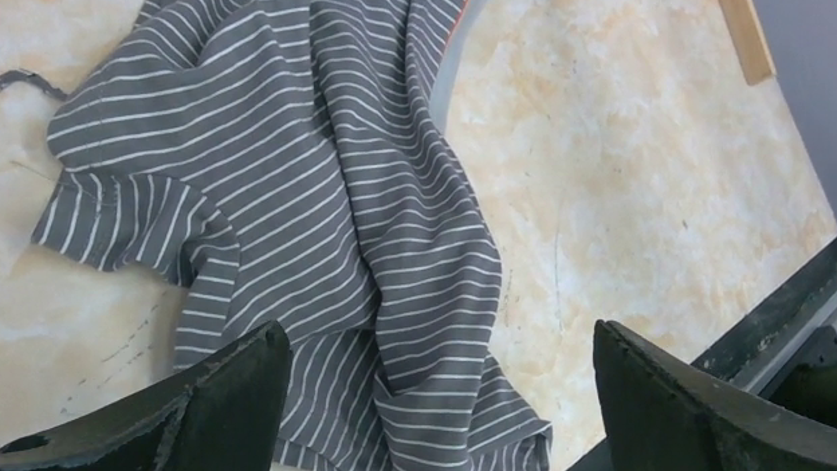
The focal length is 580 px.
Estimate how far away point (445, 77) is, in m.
0.325
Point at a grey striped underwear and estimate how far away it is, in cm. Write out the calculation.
Location: (262, 177)
Endpoints: (47, 207), (496, 248)
Apparent size = √((496 − 47)² + (248 − 207)²) = 451 px
True size ≈ 16.2 cm
Depth = focal length × true size ÷ apparent size = 580 × 16.2 ÷ 451 = 20.8 cm
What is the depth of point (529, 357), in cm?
30.9
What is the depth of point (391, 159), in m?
0.252
